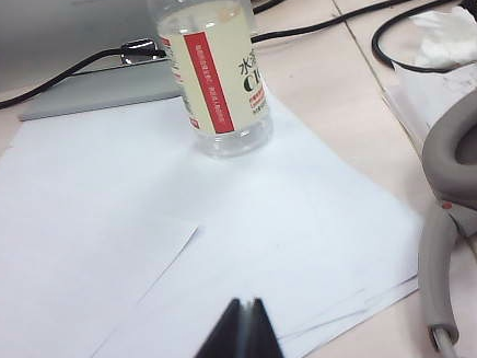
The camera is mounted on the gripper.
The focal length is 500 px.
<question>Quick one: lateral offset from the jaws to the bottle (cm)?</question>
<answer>6.2 cm left.</answer>
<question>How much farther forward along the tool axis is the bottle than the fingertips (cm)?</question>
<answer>25.8 cm.</answer>
